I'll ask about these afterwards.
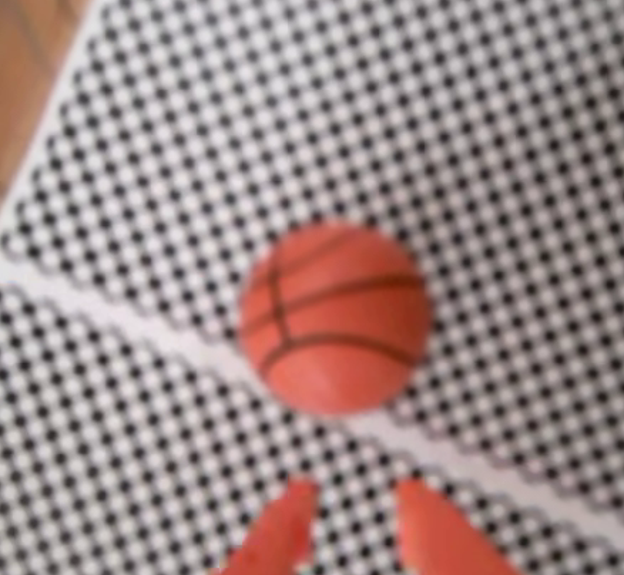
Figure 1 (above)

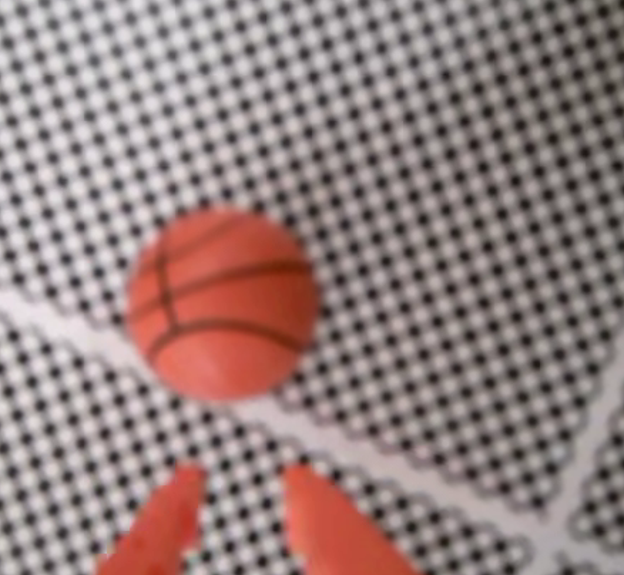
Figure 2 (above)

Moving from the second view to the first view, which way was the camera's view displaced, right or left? Left
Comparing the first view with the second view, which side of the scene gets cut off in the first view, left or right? Right
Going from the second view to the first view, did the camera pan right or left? Left
